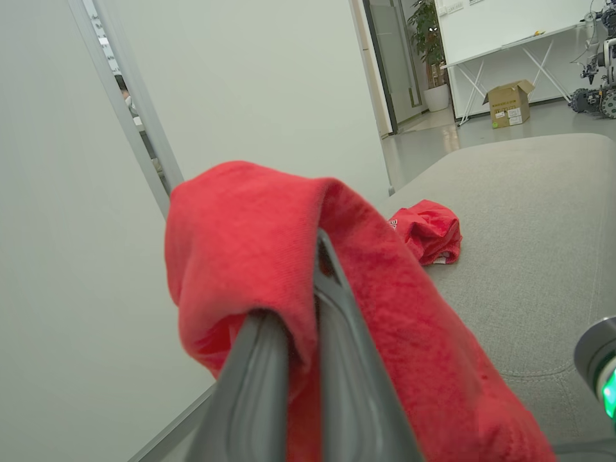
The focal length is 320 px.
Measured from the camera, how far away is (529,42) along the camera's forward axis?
2905 millimetres

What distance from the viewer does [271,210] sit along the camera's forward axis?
8.4 centimetres

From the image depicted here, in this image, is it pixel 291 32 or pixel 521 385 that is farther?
pixel 291 32

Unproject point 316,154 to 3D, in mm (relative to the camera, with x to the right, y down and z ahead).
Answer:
(31, -273, 1114)

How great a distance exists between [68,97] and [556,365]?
0.89 m

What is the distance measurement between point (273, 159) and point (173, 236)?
903 millimetres

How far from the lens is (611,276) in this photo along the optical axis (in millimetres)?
445

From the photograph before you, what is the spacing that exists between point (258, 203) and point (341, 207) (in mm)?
29

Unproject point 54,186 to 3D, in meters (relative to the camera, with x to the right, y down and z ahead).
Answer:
(-0.495, -0.087, 0.578)

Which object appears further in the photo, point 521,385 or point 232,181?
point 521,385

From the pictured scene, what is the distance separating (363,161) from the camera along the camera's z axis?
132.3 centimetres

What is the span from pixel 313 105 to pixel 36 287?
0.93 meters

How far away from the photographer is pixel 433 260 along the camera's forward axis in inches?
20.51

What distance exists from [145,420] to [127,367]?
0.14 metres

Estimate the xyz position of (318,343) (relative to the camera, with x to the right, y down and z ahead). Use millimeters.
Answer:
(2, 24, 69)

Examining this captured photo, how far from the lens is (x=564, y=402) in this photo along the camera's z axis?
13.19 inches

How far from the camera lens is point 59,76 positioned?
22.57 inches

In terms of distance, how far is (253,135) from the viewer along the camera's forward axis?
91.2 cm

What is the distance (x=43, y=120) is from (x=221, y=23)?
52.3cm

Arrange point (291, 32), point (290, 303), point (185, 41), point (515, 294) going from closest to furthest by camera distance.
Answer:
point (290, 303) < point (515, 294) < point (185, 41) < point (291, 32)

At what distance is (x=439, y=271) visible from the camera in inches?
20.24

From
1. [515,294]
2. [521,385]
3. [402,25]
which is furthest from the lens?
[402,25]

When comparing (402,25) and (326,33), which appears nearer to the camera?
(326,33)
